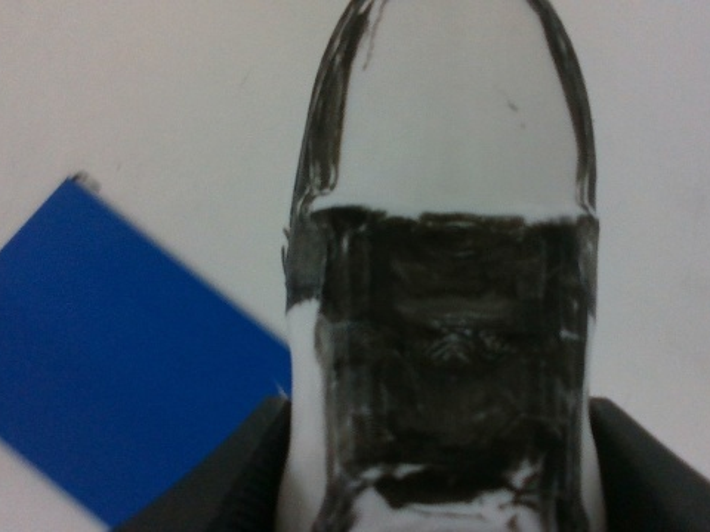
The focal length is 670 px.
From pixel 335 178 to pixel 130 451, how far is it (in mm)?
216

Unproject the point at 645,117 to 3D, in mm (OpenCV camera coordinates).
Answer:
(127, -65, 285)

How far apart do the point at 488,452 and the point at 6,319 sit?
25.4cm

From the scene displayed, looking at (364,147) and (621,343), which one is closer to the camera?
(364,147)

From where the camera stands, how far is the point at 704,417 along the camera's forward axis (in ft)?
0.871

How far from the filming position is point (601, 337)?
272mm

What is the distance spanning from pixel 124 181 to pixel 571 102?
0.643 ft

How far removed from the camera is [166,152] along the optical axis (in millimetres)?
289

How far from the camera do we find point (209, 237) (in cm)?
28.1

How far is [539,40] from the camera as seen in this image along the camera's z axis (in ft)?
0.954

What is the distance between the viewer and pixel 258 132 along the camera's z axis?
11.35 inches

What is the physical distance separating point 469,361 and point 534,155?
0.030 meters

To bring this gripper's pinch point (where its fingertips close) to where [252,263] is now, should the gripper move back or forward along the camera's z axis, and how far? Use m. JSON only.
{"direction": "forward", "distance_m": 0.161}

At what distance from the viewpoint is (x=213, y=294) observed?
27.6 cm

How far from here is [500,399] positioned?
0.081 metres

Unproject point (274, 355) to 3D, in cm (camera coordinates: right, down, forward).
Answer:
(-3.2, 3.6, 27.2)

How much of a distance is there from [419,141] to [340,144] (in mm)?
11

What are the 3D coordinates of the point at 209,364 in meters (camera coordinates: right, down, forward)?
(-0.058, 0.039, 0.273)

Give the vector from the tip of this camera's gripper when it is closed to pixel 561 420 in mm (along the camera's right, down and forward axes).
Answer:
(29, 1, 20)

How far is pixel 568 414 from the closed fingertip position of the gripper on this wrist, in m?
0.039

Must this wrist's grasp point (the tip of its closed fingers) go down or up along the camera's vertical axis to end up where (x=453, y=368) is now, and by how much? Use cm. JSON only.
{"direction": "up", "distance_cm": 1.9}

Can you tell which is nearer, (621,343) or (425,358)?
(425,358)

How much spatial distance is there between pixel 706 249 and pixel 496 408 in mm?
236

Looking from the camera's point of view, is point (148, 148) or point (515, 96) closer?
point (515, 96)

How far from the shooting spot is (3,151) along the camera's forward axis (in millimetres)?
292
